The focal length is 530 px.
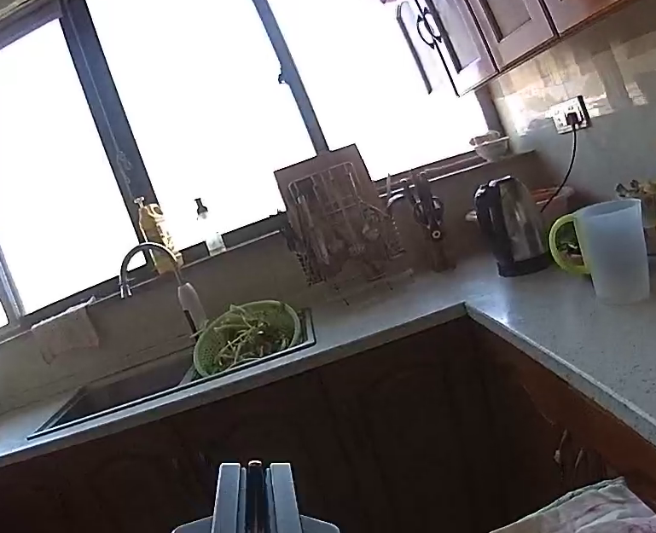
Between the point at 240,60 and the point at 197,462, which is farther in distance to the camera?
the point at 240,60

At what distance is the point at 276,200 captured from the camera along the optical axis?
182.8 centimetres

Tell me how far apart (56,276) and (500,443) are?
65.11 inches

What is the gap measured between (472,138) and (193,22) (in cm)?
109.5

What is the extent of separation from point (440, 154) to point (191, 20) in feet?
3.406

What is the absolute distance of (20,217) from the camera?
1802mm

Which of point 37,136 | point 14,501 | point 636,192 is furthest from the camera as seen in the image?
point 37,136

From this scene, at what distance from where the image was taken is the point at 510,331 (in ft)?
2.916

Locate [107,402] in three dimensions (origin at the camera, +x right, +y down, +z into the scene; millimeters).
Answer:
(-664, 404, 1456)

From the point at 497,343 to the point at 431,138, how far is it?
3.437 ft

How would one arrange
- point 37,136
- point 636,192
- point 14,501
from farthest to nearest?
point 37,136, point 14,501, point 636,192

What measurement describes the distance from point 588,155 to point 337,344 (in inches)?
35.84

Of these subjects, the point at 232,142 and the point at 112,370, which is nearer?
the point at 112,370

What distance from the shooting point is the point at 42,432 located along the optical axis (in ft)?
3.906

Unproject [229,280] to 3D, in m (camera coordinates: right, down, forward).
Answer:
(-0.314, 0.045, 1.655)

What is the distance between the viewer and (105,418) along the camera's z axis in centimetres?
114.8

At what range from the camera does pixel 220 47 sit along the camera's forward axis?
1799 mm

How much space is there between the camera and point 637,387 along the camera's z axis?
0.542 meters

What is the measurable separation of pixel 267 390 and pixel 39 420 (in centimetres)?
76.2

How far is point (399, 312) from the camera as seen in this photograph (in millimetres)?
1240

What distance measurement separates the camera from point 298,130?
72.38 inches

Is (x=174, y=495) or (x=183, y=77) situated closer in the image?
(x=174, y=495)

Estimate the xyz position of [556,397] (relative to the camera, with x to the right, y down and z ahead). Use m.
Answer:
(0.366, 0.192, 0.755)
